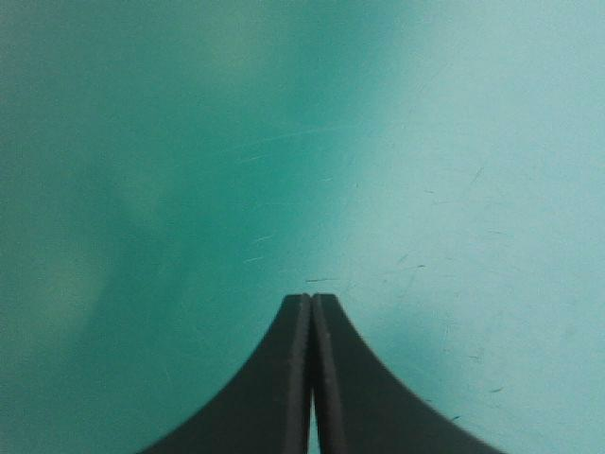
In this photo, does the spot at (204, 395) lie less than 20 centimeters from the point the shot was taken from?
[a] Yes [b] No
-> [b]
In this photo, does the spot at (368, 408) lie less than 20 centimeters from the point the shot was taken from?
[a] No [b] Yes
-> [b]
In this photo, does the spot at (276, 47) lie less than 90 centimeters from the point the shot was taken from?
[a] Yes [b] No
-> [a]
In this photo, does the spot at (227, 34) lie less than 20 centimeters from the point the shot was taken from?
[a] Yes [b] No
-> [b]
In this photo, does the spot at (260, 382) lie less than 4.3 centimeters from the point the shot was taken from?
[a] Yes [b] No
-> [b]
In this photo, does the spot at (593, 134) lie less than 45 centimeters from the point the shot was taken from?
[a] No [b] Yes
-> [b]
